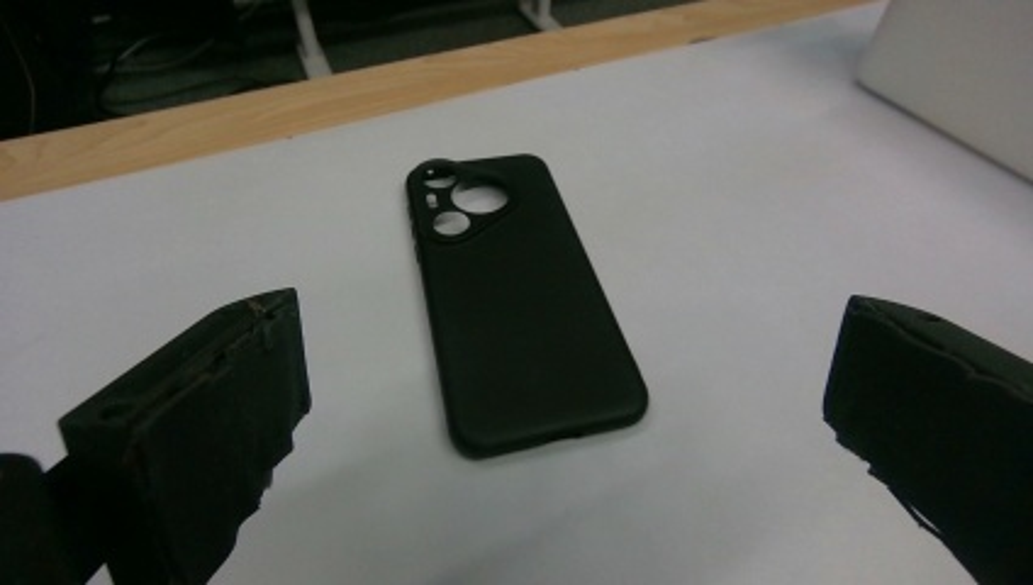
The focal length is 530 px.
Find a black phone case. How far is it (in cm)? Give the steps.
Position in the image: (525, 313)
Opposite edges: (430, 314), (597, 281)
Size in the image = √((597 - 430)² + (314 - 281)²) = 170 px
Physical size ≈ 7.5 cm
Depth = focal length × physical size / size in the image = 530 × 7.5 / 170 = 23.4 cm
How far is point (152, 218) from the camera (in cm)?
26.4
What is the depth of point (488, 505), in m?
0.18
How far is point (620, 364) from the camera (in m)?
0.21
